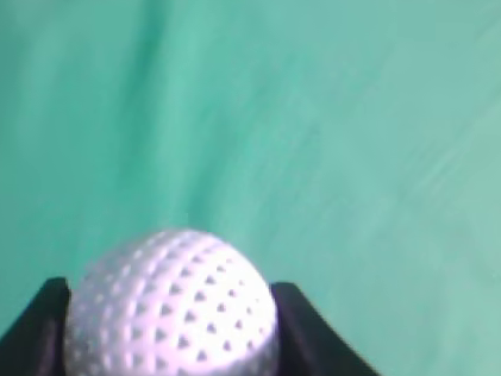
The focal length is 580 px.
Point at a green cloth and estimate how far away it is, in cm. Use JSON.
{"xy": [41, 76], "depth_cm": 27.9}
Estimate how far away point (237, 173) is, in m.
0.278
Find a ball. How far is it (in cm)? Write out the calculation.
Pixel: (170, 336)
Edge pixels: (64, 343), (277, 343)
Size in pixels = 277 - 64 = 213 px
True size ≈ 3.5 cm
Depth = focal length · true size / size in pixels = 580 · 3.5 / 213 = 9.5 cm
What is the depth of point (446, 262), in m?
0.277
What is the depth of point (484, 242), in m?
0.279
